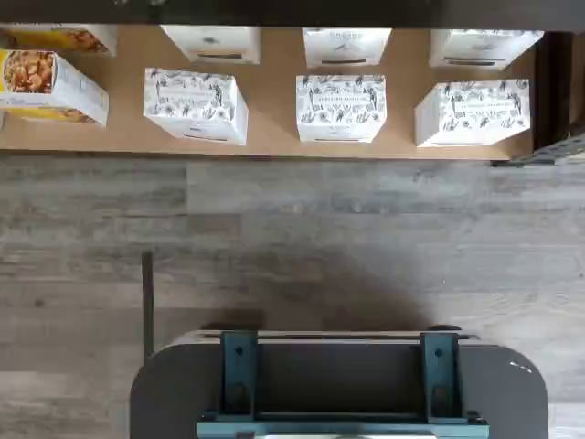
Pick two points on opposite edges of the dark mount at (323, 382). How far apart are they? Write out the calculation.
Actual size ≈ 49.5 cm
Edges: (132, 382), (544, 382)
Size in the image = 544 − 132 = 412 px
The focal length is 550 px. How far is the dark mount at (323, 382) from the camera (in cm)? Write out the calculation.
Depth = focal length × actual size ÷ size in the image = 550 × 49.5 ÷ 412 = 66.1 cm
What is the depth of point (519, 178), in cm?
97.8
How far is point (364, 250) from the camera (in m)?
0.986
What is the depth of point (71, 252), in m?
0.998
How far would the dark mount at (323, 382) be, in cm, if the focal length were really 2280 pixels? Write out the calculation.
Depth = focal length × actual size ÷ size in the image = 2280 × 49.5 ÷ 412 = 273.9 cm
